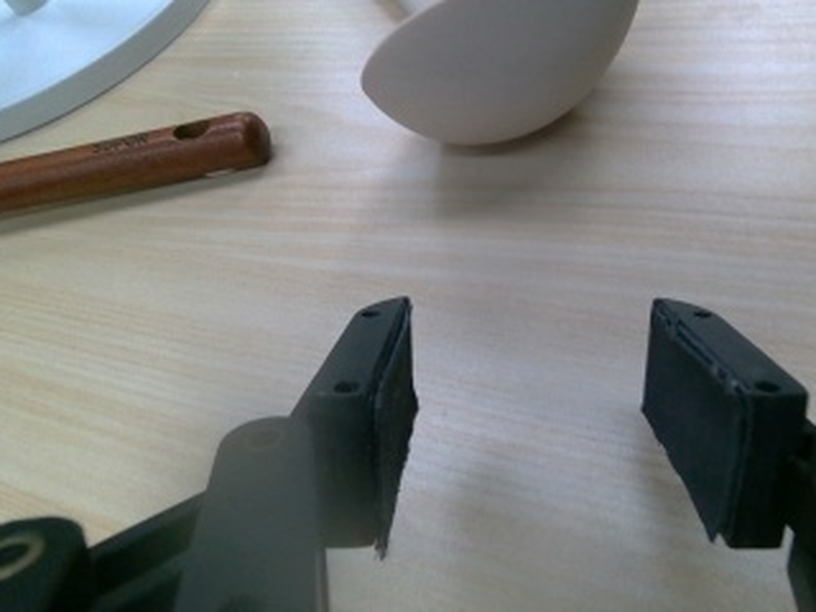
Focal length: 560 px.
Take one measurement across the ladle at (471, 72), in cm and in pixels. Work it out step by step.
Real span: about 6.6 cm
Endpoints: (363, 72), (605, 72)
Apparent span = 605 - 363 = 242 px
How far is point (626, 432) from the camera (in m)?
0.124
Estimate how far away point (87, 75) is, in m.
0.245
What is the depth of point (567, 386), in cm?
13.2
